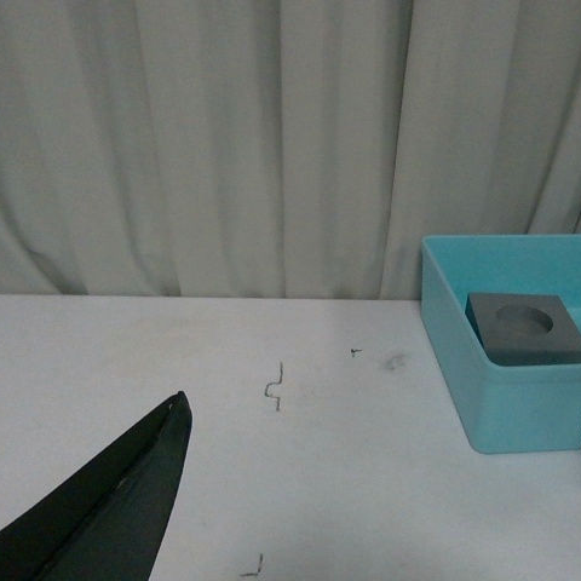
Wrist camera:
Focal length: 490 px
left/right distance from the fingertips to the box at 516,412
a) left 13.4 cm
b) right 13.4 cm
b
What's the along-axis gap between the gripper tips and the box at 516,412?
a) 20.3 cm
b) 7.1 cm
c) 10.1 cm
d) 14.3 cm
a
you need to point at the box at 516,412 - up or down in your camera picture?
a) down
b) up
a
